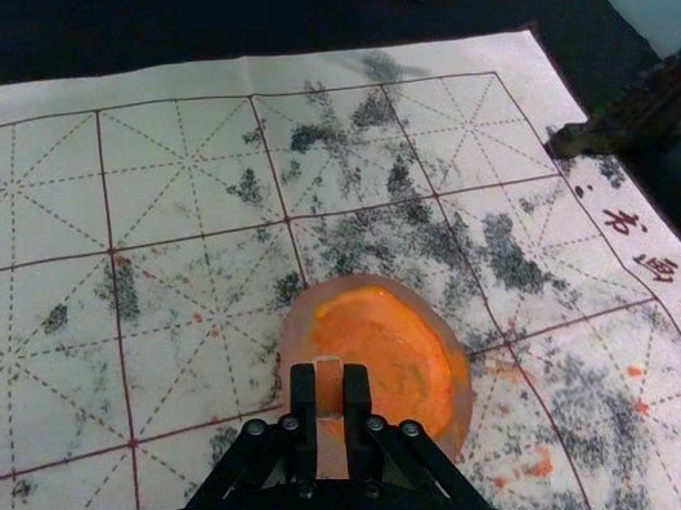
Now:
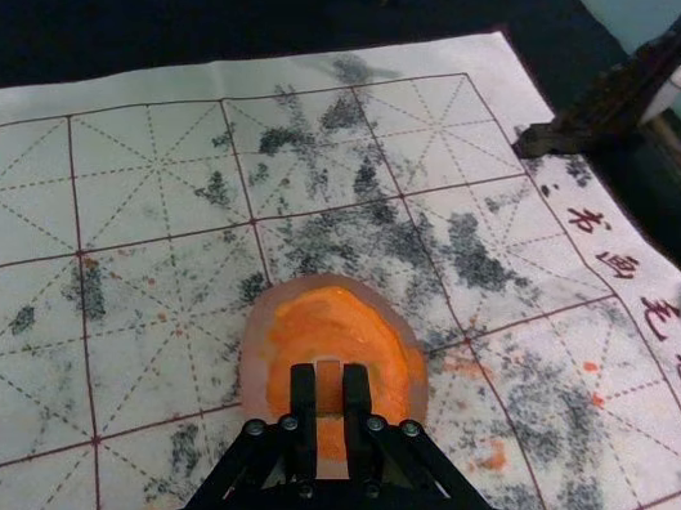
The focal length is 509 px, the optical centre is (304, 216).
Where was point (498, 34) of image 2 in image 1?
[527, 32]
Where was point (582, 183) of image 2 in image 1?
[616, 184]
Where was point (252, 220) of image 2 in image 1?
[286, 219]
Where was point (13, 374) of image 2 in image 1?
[47, 374]
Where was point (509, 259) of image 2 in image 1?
[545, 261]
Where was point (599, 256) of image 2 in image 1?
[637, 259]
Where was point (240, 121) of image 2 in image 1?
[270, 118]
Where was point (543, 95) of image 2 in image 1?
[574, 95]
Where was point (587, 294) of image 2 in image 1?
[627, 297]
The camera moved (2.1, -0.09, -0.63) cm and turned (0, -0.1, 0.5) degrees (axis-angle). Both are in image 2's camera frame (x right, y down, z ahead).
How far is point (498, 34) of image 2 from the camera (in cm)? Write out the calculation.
Match in image 1: (527, 32)
Lens distortion: small
Without the rotation = (527, 32) rotated by (0, 0.1, -0.5) degrees = (526, 30)
Disparity in x = 526 - 498 = 28 px
Pixels from centre = 526 - 304 = 222 px
Depth = (focal length * move right - pixels from centre * move ahead) / disparity = (509 * 2.1 - 222 * (-0.63)) / 28 = (1068.9 - (-139.86)) / 28 = 1208.76 / 28 = 43.2 cm
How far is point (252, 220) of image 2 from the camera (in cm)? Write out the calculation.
Match in image 1: (286, 219)
Lens distortion: small
Without the rotation = (286, 219) rotated by (0, 0.1, -0.5) degrees = (287, 219)
Disparity in x = 287 - 252 = 35 px
Pixels from centre = 287 - 304 = -17 px
Depth = (focal length * move right - pixels from centre * move ahead) / disparity = (509 * 2.1 - (-17) * (-0.63)) / 35 = (1068.9 - 10.71) / 35 = 1058.19 / 35 = 30.2 cm
